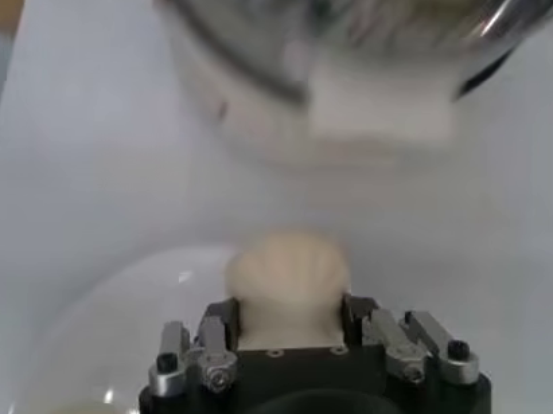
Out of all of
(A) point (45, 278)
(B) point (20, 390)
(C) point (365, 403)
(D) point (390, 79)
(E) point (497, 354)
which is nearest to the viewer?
(C) point (365, 403)

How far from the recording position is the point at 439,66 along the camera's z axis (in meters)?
0.256

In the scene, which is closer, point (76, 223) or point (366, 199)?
point (76, 223)

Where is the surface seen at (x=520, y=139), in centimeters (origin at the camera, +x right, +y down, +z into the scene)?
(27.2, -7.6, 50.0)

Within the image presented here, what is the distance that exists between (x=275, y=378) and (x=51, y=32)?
1.389 ft

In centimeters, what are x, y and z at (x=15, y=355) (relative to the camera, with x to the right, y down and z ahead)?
(-21.4, 12.2, 36.1)

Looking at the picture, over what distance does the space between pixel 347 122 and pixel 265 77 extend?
7.0 centimetres

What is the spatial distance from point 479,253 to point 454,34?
0.236 m

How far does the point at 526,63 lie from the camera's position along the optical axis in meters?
0.525

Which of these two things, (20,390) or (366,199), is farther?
(366,199)

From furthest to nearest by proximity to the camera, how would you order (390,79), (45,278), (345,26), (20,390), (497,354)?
(497,354)
(45,278)
(20,390)
(345,26)
(390,79)

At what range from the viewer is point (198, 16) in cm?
28.8

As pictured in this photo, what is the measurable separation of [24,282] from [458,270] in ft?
1.335

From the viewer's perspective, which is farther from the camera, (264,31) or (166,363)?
(264,31)

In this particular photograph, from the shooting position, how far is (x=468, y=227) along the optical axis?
46.8cm

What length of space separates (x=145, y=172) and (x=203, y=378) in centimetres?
30.5

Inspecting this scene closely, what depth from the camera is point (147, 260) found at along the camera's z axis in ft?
1.245

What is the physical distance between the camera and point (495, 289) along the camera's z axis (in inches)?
17.92

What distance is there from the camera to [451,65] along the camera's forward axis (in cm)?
25.6

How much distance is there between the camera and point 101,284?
36.9 centimetres

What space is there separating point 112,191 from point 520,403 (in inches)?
17.24

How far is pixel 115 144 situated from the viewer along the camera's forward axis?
421mm

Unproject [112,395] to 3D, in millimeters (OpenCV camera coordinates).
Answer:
(-134, 155, 362)
